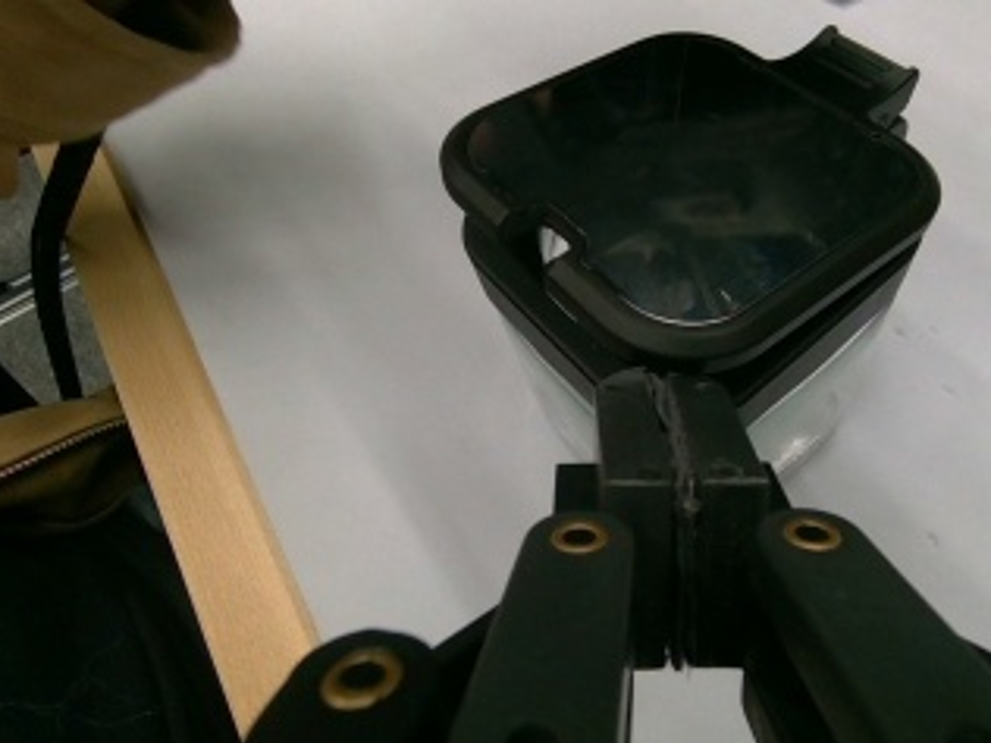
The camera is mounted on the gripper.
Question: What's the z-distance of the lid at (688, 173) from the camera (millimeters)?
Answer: about 128 mm

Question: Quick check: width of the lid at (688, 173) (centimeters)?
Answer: about 8.0 cm

